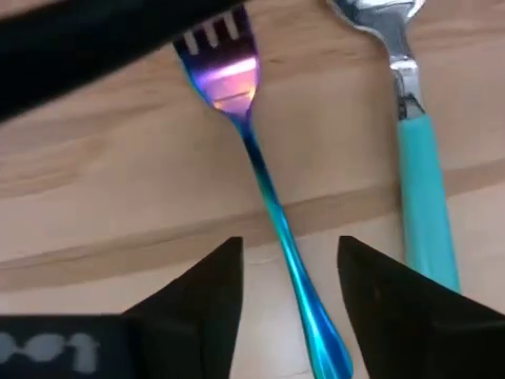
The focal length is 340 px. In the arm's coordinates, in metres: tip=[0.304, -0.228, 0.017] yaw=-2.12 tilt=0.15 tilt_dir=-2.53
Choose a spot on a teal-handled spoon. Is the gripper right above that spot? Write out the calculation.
Teal-handled spoon: at (419, 158)
Spot straight below the gripper: (284, 224)
Offset right in the picture ≈ 0.045 m
Offset up in the picture ≈ 0.025 m
Picture right, in the arm's axes = (cos(yaw), sin(yaw)) = (cos(-2.12), sin(-2.12)) = (-0.522, -0.853)
Picture up, in the arm's axes = (-sin(yaw), cos(yaw)) = (0.853, -0.522)
Move = offset right × picture right + offset up × picture up = 0.045 × (-0.522, -0.853) + 0.025 × (0.853, -0.522) = (-0.002, -0.051) m
Target = tip + move = (0.304, -0.228) + (-0.002, -0.051) = (0.302, -0.279) m
Length of the move = √((-0.002)² + (-0.051)²) = 0.051 m
Lined up (within 0.02 m)? 0.051 ≥ 0.02, so no
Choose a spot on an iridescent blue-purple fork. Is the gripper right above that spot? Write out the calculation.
Iridescent blue-purple fork: at (239, 95)
Spot straight below the gripper: (284, 224)
Offset right in the picture ≈ -0.016 m
Offset up in the picture ≈ 0.047 m
Picture right, in the arm's axes = (cos(yaw), sin(yaw)) = (cos(-2.12), sin(-2.12)) = (-0.522, -0.853)
Picture up, in the arm's axes = (-sin(yaw), cos(yaw)) = (0.853, -0.522)
Move = offset right × picture right + offset up × picture up = -0.016 × (-0.522, -0.853) + 0.047 × (0.853, -0.522) = (0.048, -0.011) m
Target = tip + move = (0.304, -0.228) + (0.048, -0.011) = (0.352, -0.239) m
Length of the move = √(0.048² + (-0.011)²) = 0.049 m
Lined up (within 0.02 m)? 0.049 ≥ 0.02, so no
